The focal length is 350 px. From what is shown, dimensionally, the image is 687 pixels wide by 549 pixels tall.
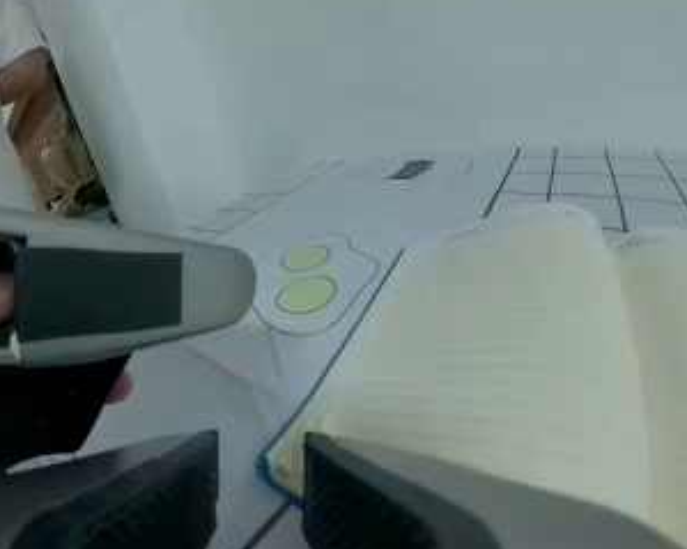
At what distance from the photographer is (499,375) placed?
6.64 inches

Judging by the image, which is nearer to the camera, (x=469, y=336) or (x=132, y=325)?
(x=132, y=325)

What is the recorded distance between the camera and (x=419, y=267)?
26.4cm

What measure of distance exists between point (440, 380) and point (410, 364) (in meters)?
0.02

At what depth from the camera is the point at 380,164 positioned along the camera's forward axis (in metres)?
0.55

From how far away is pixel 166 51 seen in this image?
0.61m

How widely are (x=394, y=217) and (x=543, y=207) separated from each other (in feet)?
0.46

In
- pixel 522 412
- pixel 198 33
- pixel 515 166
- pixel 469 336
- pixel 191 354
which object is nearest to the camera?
pixel 522 412

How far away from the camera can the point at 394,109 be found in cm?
54.2

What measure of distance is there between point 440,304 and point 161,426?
0.599ft

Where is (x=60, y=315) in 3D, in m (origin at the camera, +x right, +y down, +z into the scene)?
(-0.058, 0.009, 0.057)

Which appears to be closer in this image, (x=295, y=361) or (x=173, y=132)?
(x=295, y=361)

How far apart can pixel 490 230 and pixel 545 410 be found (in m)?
0.17

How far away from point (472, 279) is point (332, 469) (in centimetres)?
18.2

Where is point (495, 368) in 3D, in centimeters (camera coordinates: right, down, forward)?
(7.7, 4.7, 17.3)

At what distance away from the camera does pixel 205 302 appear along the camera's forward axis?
0.09 m

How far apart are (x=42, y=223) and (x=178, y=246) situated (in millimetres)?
35

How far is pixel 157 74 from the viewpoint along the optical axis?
0.61 meters

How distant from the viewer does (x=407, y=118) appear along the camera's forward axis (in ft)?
1.78

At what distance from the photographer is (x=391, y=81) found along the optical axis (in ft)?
1.70

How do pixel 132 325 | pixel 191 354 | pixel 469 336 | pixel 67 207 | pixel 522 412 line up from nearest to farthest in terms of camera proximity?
pixel 132 325, pixel 522 412, pixel 469 336, pixel 191 354, pixel 67 207

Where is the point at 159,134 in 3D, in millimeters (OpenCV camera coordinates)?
(-384, -307, 641)

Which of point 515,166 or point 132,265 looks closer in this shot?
point 132,265
